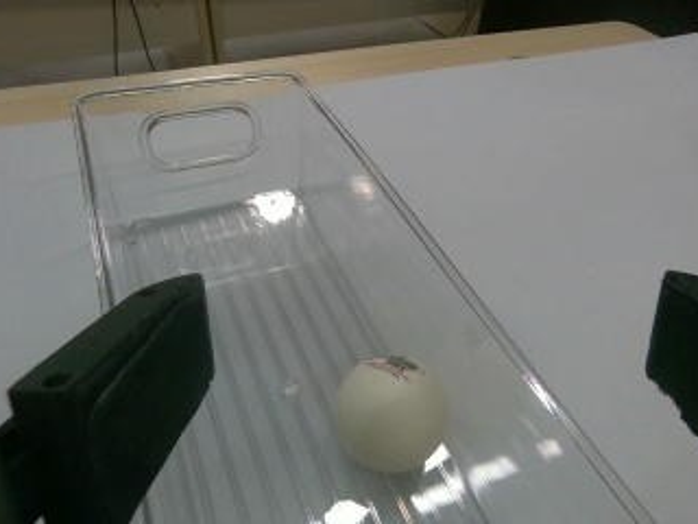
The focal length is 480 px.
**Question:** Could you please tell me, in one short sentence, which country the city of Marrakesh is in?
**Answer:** Marrakesh is in Morocco.

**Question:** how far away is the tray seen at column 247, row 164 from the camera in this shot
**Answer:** The tray seen at column 247, row 164 sits about 264 millimetres away.

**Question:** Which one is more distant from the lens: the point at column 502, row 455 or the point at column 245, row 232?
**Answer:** The point at column 245, row 232 lies farther out.

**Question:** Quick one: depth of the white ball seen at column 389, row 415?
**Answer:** Estimated at 151 millimetres.

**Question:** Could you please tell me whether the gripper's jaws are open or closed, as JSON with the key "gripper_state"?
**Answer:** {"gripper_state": "open"}

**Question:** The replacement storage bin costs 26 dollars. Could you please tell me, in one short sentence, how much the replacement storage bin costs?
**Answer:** The replacement storage bin costs 26 dollars.

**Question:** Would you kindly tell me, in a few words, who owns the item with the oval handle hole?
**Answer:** Can't tell from the photo.

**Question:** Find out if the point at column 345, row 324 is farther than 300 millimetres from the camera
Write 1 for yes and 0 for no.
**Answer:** 0

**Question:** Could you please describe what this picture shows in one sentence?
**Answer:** A pale ball with a small printed mark rests in a clear, ridged plastic bin on a white-covered table, with two dark gripper fingers at the sides.

